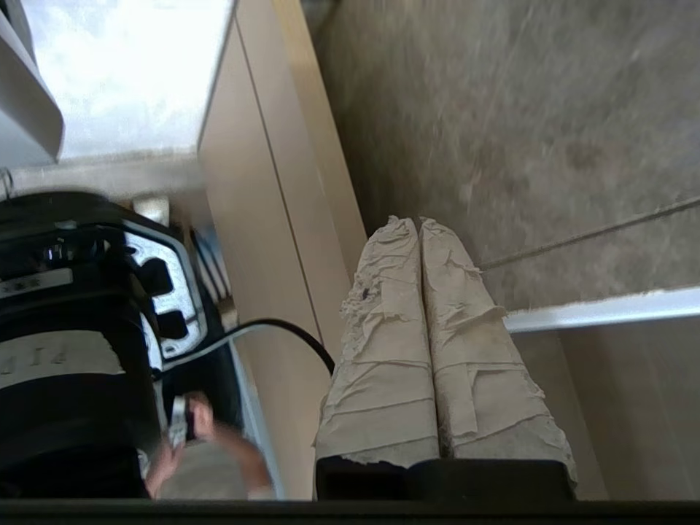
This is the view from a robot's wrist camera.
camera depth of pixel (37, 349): 217 millimetres
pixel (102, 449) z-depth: 208 millimetres
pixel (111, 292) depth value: 247 millimetres
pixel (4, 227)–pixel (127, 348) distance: 77 millimetres
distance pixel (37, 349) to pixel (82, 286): 35 millimetres
